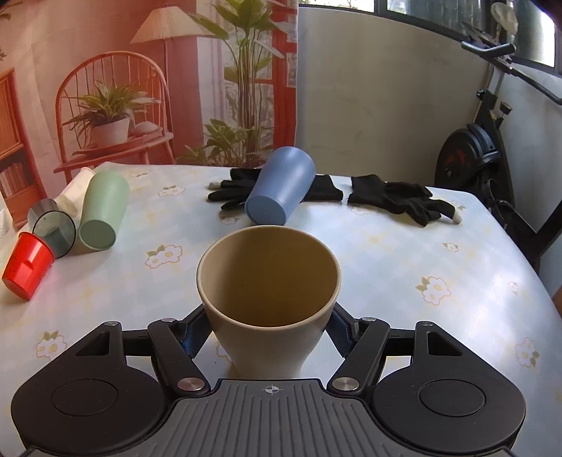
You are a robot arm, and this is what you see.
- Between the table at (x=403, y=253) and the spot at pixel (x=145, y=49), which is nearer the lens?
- the table at (x=403, y=253)
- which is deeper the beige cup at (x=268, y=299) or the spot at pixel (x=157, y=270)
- the spot at pixel (x=157, y=270)
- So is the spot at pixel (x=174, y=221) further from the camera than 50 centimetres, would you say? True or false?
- false
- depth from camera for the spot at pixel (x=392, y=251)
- 28.6 centimetres
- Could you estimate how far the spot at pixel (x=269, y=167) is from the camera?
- 32.4 centimetres
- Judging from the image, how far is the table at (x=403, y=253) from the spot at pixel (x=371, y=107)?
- 111.4 centimetres
